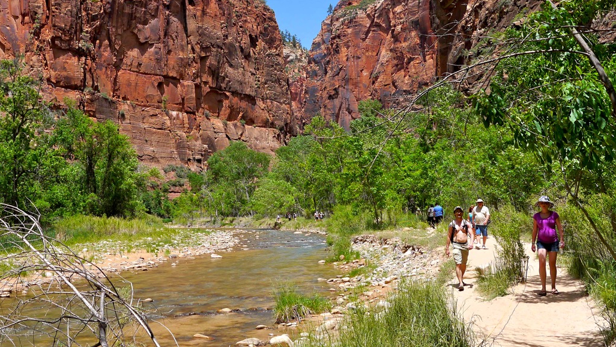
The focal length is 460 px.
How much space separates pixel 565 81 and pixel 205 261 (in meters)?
16.3

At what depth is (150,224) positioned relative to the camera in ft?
112

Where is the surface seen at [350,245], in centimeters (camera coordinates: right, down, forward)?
(177, 300, 1935)

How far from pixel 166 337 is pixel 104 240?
14742 mm

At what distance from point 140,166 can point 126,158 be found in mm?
34027

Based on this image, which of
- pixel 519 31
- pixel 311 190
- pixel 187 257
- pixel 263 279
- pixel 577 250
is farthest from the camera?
pixel 311 190

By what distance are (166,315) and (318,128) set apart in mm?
26716

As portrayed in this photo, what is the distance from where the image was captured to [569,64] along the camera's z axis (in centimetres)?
453

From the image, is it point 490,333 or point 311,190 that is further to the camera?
point 311,190

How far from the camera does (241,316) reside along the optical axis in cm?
921

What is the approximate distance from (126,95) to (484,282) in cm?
7490

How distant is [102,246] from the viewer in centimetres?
1950

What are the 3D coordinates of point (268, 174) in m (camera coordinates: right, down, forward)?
(-5.27, 0.15, 62.93)

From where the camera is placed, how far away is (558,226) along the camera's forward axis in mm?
7228

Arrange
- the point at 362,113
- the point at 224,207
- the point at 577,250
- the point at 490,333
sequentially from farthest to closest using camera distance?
the point at 362,113, the point at 224,207, the point at 577,250, the point at 490,333

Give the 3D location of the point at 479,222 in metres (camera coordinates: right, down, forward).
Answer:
(4.91, 1.39, 13.13)

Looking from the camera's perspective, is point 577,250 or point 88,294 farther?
point 577,250

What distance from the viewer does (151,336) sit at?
3.08m

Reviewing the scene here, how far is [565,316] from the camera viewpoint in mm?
6161

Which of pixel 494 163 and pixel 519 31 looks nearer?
pixel 519 31

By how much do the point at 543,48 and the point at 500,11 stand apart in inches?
1456

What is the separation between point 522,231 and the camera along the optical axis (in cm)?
1392

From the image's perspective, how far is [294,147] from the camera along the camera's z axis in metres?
74.6
